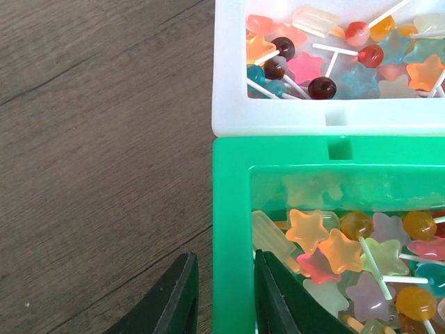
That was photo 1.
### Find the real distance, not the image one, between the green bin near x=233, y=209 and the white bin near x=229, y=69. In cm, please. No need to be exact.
5 cm

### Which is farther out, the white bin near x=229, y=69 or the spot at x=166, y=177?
the spot at x=166, y=177

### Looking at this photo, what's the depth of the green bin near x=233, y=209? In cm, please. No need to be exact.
8 cm

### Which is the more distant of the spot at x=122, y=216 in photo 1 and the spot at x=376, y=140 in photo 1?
the spot at x=122, y=216 in photo 1

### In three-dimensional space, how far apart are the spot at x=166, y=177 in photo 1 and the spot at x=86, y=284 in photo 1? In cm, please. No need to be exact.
7 cm

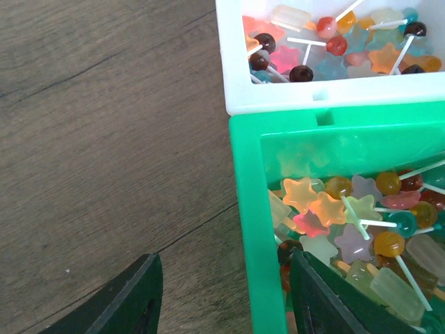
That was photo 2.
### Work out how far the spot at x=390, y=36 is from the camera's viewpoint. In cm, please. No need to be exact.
19 cm

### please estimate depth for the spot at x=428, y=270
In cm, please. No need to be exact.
15 cm

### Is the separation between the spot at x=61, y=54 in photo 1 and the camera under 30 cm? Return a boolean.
true

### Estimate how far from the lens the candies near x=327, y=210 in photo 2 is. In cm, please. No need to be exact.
15 cm

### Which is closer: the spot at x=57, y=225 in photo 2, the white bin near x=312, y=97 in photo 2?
the white bin near x=312, y=97 in photo 2

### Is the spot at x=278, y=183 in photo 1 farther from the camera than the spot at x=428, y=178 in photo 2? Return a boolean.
false

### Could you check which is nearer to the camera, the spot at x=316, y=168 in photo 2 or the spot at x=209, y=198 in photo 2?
the spot at x=316, y=168 in photo 2

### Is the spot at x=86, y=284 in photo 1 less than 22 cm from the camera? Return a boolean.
true

